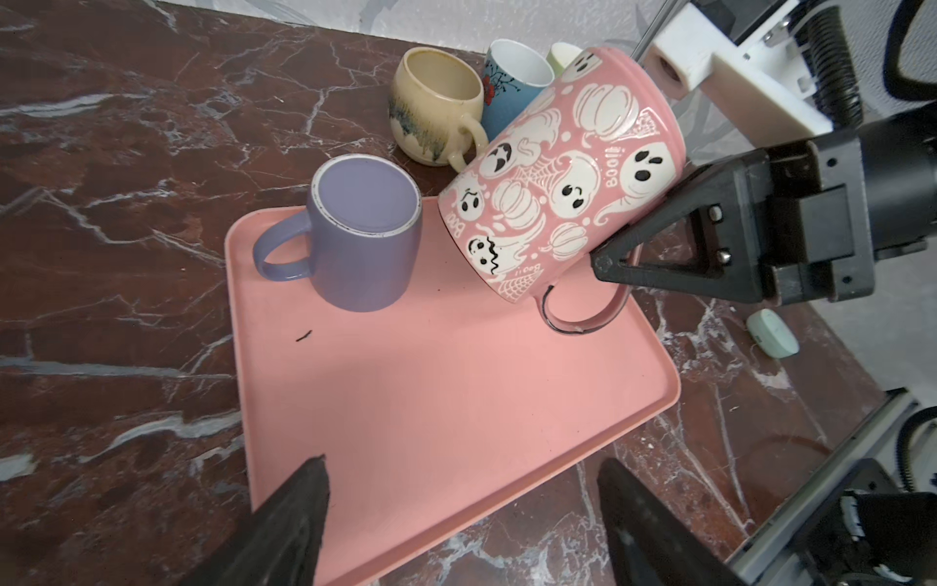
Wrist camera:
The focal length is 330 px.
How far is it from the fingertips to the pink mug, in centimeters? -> 13.9
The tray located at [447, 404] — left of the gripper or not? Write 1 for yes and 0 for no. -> 1
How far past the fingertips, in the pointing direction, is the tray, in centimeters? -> 13.7
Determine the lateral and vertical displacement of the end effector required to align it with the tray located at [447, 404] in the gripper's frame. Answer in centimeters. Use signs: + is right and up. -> [-1.3, -10.6]
